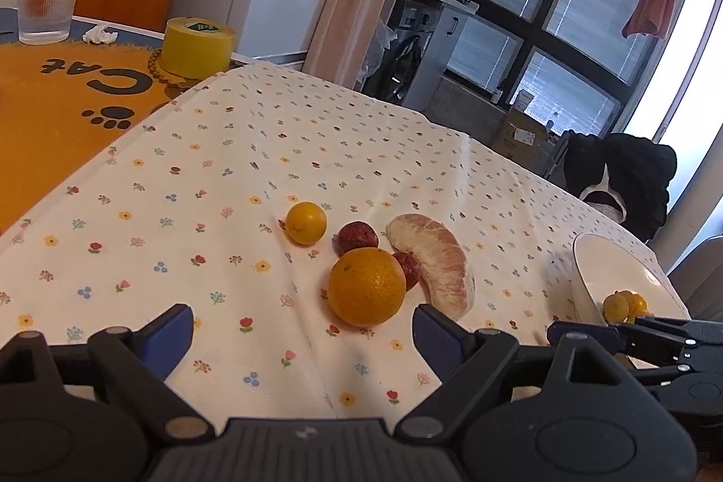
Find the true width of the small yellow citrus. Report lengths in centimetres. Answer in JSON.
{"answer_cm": 2.7}
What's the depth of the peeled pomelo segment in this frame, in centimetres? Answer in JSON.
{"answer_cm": 24.8}
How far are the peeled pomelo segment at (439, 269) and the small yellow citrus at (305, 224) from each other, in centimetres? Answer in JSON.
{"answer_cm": 9.1}
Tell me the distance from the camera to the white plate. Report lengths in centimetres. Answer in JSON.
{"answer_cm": 31.3}
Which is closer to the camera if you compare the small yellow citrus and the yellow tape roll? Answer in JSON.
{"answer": "small yellow citrus"}
